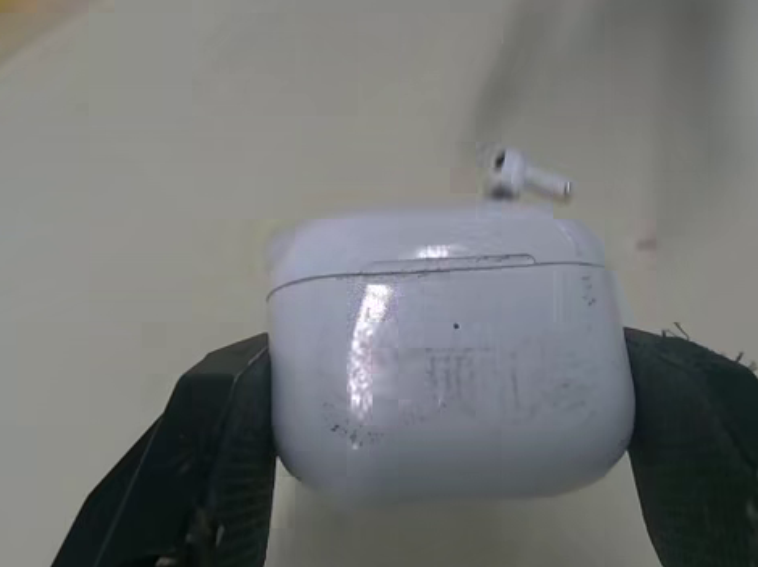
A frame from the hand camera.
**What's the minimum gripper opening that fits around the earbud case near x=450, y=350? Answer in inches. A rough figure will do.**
2 in

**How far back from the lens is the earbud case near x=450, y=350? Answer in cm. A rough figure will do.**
8 cm

